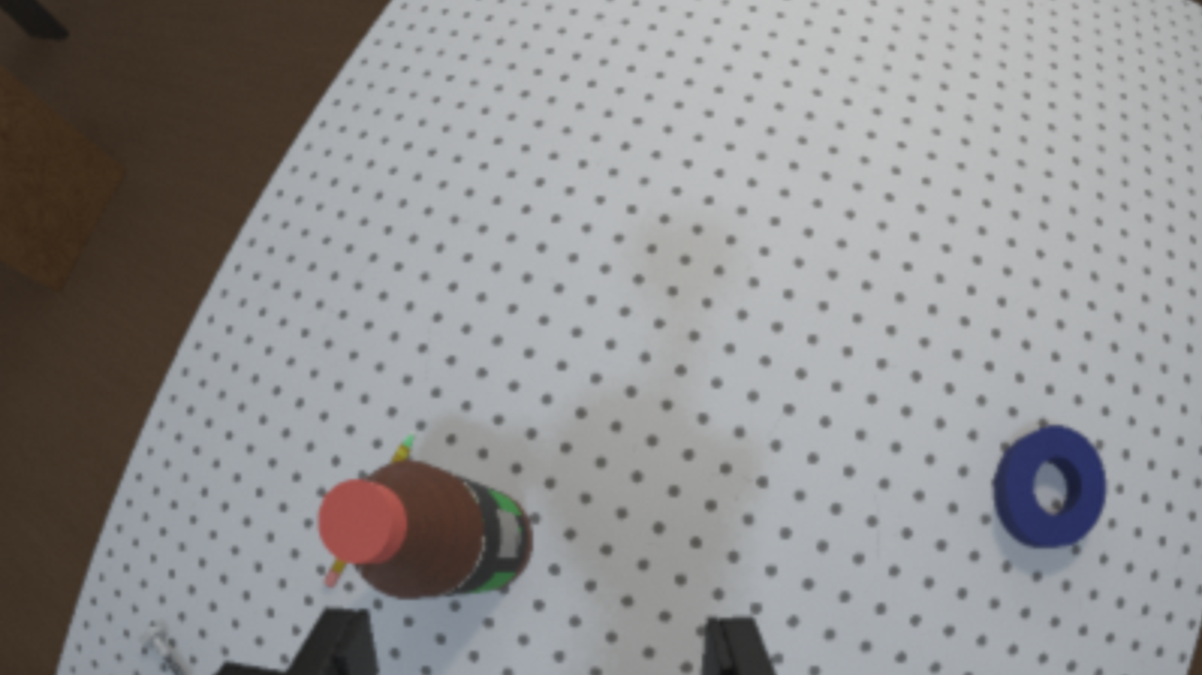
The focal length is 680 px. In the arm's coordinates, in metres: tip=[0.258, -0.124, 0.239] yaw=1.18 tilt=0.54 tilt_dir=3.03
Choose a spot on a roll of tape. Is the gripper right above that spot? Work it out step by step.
Roll of tape: at (1076, 480)
Spot straight below the gripper: (633, 597)
Gap right in the image ≈ 0.252 m
Gap up in the image ≈ 0.042 m
Image right, in the arm's axes = (cos(yaw), sin(yaw)) = (cos(1.18), sin(1.18)) = (0.381, 0.925)
Image up, in the arm's axes = (-sin(yaw), cos(yaw)) = (-0.925, 0.381)
Move = gap right × image right + gap up × image up = 0.252 × (0.381, 0.925) + 0.042 × (-0.925, 0.381) = (0.057, 0.249) m
New position = tip + move = (0.258, -0.124) + (0.057, 0.249) = (0.315, 0.125) m
Length of the move = √(0.057² + 0.249²) = 0.255 m
Lined up (within 0.02 m)? 0.255 ≥ 0.02, so no
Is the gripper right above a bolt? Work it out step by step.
Bolt: at (164, 652)
Spot straight below the gripper: (633, 597)
Gap right in the image ≈ -0.303 m
Gap up in the image ≈ -0.064 m
Image right, in the arm's axes = (cos(yaw), sin(yaw)) = (cos(1.18), sin(1.18)) = (0.381, 0.925)
Image up, in the arm's axes = (-sin(yaw), cos(yaw)) = (-0.925, 0.381)
Move = gap right × image right + gap up × image up = -0.303 × (0.381, 0.925) + (-0.064) × (-0.925, 0.381) = (-0.056, -0.305) m
New position = tip + move = (0.258, -0.124) + (-0.056, -0.305) = (0.202, -0.429) m
Length of the move = √((-0.056)² + (-0.305)²) = 0.310 m
Lined up (within 0.02 m)? 0.310 ≥ 0.02, so no
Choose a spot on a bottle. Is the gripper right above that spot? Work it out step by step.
Bottle: at (426, 531)
Spot straight below the gripper: (633, 597)
Gap right in the image ≈ -0.066 m
Gap up in the image ≈ 0.029 m
Image right, in the arm's axes = (cos(yaw), sin(yaw)) = (cos(1.18), sin(1.18)) = (0.381, 0.925)
Image up, in the arm's axes = (-sin(yaw), cos(yaw)) = (-0.925, 0.381)
Move = gap right × image right + gap up × image up = -0.066 × (0.381, 0.925) + 0.029 × (-0.925, 0.381) = (-0.052, -0.050) m
New position = tip + move = (0.258, -0.124) + (-0.052, -0.050) = (0.206, -0.174) m
Length of the move = √((-0.052)² + (-0.050)²) = 0.072 m
Lined up (within 0.02 m)? 0.072 ≥ 0.02, so no
